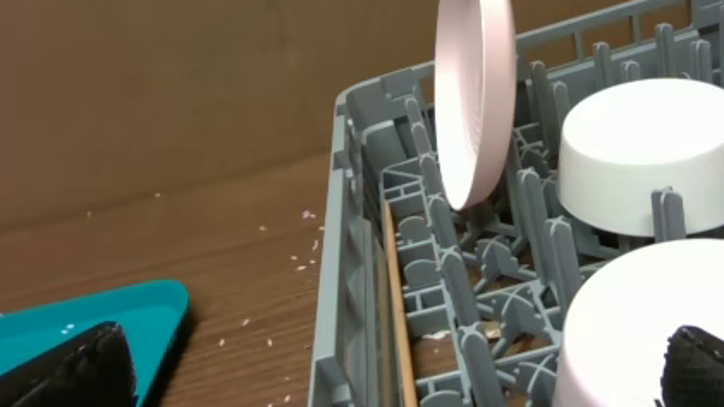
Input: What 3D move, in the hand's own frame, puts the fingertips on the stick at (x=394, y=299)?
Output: Left 0.1 inches, down 6.2 inches, forward 8.1 inches.
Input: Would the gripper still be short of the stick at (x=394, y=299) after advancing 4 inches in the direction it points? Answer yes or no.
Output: Yes.
